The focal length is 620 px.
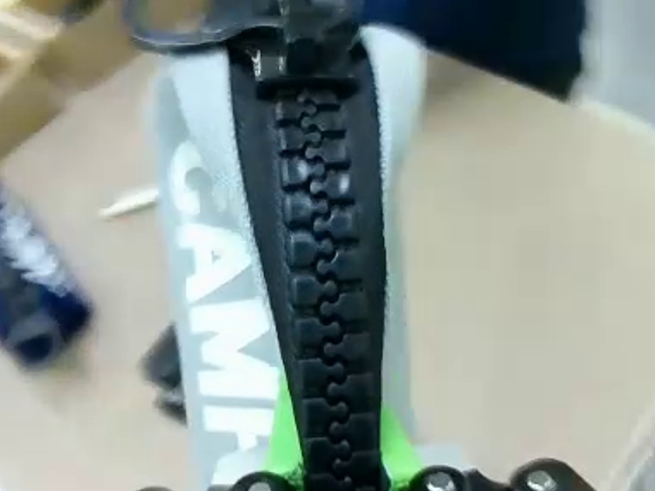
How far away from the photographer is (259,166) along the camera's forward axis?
0.116 m

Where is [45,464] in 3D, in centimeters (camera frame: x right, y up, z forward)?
(-21.3, -16.6, 42.5)

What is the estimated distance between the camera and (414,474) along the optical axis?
0.111 meters

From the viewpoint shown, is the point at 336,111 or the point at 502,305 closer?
the point at 336,111

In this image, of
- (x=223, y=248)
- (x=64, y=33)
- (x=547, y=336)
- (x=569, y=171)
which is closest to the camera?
(x=223, y=248)

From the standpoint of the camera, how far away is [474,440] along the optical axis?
39.7cm

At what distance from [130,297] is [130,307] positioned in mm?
11

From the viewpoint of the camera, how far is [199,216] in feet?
0.487

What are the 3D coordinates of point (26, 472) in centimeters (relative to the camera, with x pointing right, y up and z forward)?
(-22.8, -17.4, 42.1)

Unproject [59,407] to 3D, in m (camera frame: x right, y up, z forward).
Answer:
(-0.211, -0.128, 0.456)

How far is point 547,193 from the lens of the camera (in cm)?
51.7

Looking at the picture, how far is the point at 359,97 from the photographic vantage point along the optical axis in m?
0.114

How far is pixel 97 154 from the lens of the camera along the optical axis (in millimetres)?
639

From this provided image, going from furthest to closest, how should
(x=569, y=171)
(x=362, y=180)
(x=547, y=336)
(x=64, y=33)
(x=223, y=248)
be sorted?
1. (x=64, y=33)
2. (x=569, y=171)
3. (x=547, y=336)
4. (x=223, y=248)
5. (x=362, y=180)

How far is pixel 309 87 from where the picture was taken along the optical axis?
0.115 metres

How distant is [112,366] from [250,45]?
0.409 meters

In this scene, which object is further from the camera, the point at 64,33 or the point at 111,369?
the point at 64,33

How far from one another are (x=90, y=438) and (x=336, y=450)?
1.267ft

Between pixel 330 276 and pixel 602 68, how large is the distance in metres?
1.959

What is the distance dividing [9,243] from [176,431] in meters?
0.222

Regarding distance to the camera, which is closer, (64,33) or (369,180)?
(369,180)

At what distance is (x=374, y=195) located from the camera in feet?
0.368

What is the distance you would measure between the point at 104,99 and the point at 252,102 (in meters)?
0.650
